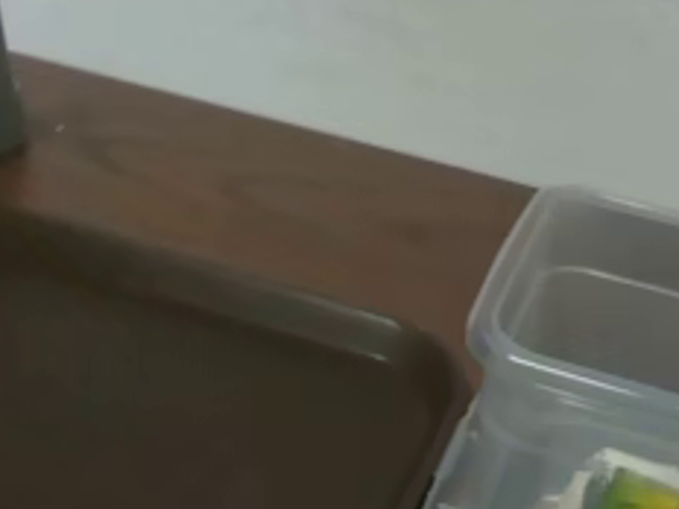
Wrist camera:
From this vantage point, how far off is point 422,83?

about 61.7 centimeters

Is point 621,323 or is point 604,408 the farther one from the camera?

point 621,323

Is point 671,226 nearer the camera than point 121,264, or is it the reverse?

point 671,226

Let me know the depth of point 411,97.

about 62.4 centimeters

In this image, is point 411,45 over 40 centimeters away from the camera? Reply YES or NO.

YES

